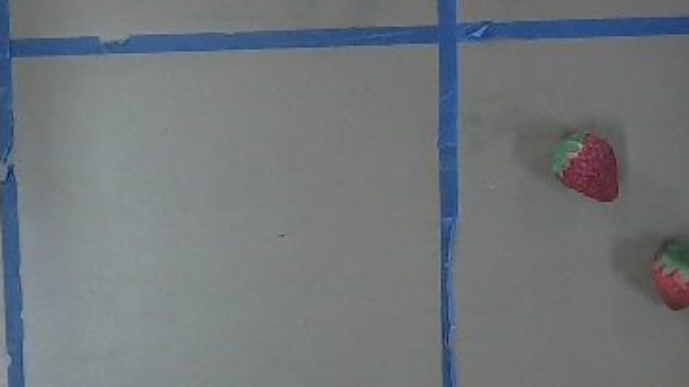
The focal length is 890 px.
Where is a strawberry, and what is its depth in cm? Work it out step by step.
Location: (586, 164)
Edge pixels: (552, 166), (615, 166)
Size in the image = 615 - 552 = 63 px
Real size ≈ 3.2 cm
Distance from the camera = focal length * real size / size in the image = 890 * 3.2 / 63 = 45.2 cm
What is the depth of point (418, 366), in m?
0.49
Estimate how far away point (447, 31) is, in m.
0.48
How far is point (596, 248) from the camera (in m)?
0.49
